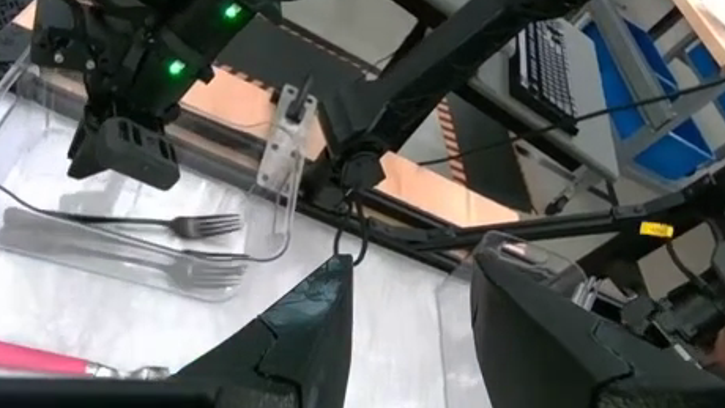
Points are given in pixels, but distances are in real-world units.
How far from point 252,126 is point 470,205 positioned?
357 millimetres

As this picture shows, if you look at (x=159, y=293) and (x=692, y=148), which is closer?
(x=159, y=293)

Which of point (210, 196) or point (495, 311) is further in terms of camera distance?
point (210, 196)

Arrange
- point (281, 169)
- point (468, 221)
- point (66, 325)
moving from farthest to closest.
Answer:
point (468, 221) → point (281, 169) → point (66, 325)

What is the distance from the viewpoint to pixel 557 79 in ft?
3.371

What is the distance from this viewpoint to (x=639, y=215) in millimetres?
597

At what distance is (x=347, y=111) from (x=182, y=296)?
24.9cm

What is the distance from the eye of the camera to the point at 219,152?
59.0 cm

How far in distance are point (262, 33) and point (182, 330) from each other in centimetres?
187.4

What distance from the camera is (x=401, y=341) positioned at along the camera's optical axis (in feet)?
1.926

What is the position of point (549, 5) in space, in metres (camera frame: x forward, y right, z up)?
(0.430, 0.159, 0.169)

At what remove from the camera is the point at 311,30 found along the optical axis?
7.749ft

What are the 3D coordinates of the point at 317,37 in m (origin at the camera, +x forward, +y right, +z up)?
(2.337, -0.207, 0.769)

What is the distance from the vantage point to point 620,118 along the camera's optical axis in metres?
2.399

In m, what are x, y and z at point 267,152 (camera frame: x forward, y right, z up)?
(0.613, -0.114, 0.063)

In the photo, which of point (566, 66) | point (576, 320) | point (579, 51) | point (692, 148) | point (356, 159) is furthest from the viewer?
point (692, 148)

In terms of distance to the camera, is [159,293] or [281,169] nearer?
[159,293]

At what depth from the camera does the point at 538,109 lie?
0.943 m

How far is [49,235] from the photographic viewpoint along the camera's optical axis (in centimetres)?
44.9

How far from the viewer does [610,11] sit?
2.620 meters

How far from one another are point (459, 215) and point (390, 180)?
0.404ft

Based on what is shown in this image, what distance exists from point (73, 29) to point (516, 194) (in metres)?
2.331

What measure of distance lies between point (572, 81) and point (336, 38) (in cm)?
155.4
